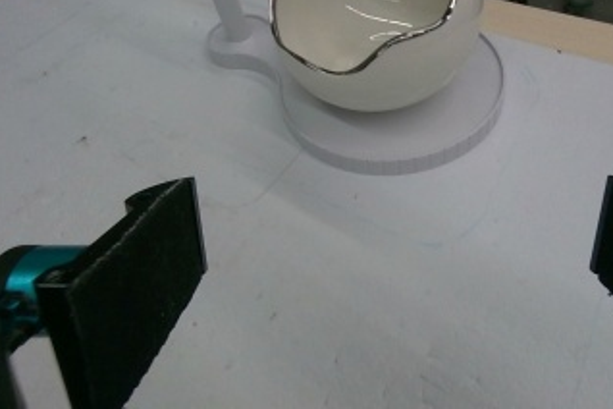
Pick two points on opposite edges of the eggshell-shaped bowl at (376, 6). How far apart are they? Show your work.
Physical size ≈ 12.7 cm
Opposite edges: (272, 28), (479, 28)
Size in the image = 479 − 272 = 207 px
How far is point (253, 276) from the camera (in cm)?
24.4
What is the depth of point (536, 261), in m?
0.23
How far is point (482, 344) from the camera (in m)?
0.21
